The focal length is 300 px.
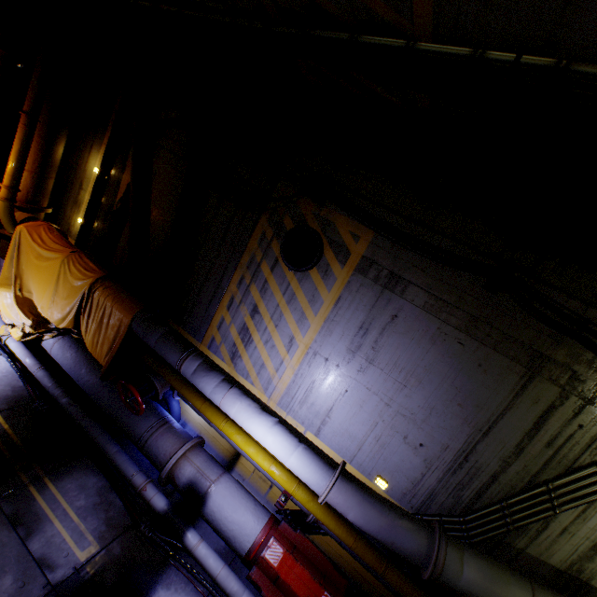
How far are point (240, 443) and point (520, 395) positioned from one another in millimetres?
4218

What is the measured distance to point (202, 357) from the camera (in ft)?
16.7

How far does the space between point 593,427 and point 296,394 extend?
425cm

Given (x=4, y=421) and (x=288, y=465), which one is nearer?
(x=288, y=465)

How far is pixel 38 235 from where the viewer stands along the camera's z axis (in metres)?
6.39

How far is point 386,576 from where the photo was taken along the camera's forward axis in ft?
13.0

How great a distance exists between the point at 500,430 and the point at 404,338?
1.83 metres

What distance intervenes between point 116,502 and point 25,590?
130 centimetres

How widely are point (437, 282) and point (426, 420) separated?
7.13 ft

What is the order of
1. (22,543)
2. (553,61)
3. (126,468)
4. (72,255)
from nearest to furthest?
(553,61)
(22,543)
(126,468)
(72,255)

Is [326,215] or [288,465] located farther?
[326,215]

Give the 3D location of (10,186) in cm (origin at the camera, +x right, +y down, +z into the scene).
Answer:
(-595, -233, 618)

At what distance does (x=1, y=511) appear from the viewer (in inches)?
158

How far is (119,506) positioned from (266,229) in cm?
521

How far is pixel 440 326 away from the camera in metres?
4.57

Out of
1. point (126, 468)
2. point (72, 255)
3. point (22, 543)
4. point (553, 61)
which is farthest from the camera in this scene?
point (72, 255)

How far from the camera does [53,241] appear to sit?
6355mm

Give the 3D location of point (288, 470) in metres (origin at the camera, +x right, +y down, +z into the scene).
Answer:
(-0.15, 2.66, 4.61)

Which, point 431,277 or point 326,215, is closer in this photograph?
point 431,277

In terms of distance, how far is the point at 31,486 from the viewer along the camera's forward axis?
4.41 meters

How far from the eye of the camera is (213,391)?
15.7ft

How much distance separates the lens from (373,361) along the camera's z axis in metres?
4.99

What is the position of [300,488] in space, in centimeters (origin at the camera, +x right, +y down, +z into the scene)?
(3, 283, 445)
